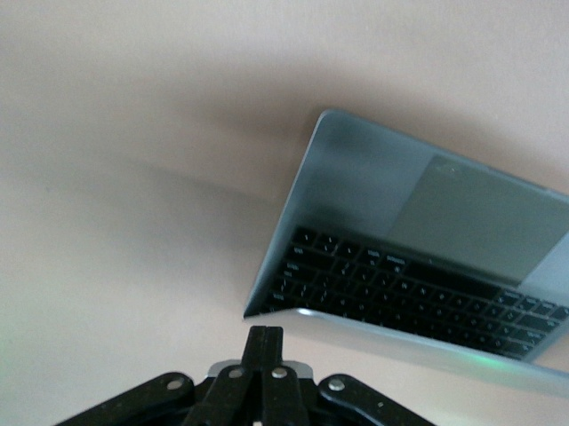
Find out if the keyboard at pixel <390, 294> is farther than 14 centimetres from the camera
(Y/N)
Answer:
Y
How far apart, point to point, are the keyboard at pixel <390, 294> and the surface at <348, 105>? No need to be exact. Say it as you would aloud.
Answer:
seventeen centimetres
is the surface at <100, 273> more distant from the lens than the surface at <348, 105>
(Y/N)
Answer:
Y
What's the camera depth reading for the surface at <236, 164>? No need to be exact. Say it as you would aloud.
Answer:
twenty-five centimetres
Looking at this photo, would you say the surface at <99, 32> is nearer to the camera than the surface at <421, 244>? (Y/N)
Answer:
Y
